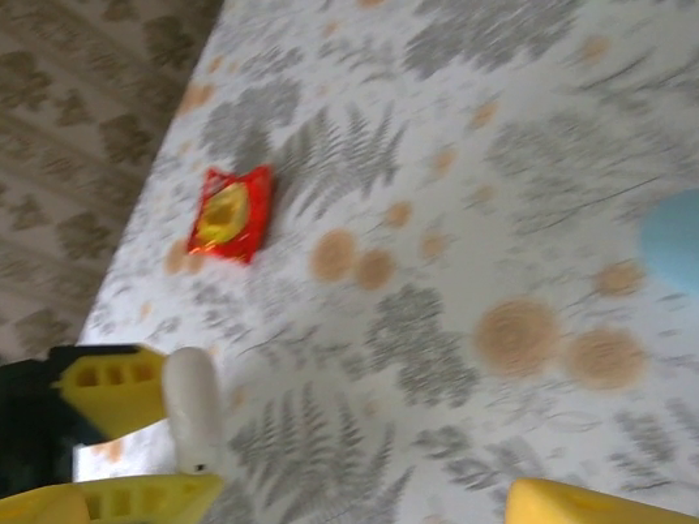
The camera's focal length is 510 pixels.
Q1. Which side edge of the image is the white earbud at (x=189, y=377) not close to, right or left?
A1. right

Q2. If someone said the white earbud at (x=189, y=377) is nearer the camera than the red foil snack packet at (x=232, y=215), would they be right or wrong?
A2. right

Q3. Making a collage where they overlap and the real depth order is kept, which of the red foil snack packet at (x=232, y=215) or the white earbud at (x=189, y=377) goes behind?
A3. the red foil snack packet

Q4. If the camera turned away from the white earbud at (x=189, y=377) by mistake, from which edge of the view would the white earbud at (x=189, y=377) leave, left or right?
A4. left

